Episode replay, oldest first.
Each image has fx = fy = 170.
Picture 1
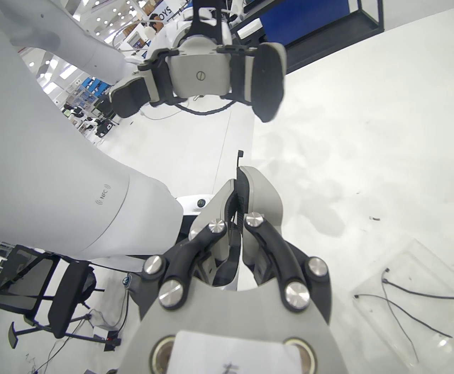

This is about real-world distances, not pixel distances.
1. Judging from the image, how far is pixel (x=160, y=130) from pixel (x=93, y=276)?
204 centimeters
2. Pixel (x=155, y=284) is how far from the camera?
6 centimeters
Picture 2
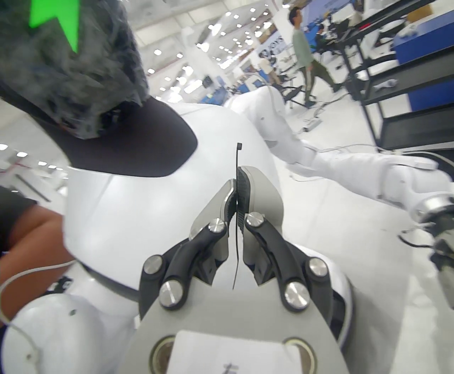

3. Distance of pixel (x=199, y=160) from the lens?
19 centimeters
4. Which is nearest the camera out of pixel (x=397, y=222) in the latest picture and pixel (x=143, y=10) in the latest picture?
pixel (x=397, y=222) in the latest picture
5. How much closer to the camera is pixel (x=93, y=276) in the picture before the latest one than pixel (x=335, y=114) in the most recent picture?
114 centimeters
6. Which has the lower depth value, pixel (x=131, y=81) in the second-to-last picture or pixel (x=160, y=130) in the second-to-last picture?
pixel (x=131, y=81) in the second-to-last picture
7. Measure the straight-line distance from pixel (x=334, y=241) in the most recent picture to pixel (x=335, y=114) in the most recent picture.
214 centimeters
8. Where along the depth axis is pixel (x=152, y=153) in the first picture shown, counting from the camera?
236 centimeters
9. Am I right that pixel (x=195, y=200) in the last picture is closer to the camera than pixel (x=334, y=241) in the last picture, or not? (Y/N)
Y
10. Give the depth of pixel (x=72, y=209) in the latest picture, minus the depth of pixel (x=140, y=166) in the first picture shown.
-216 centimeters
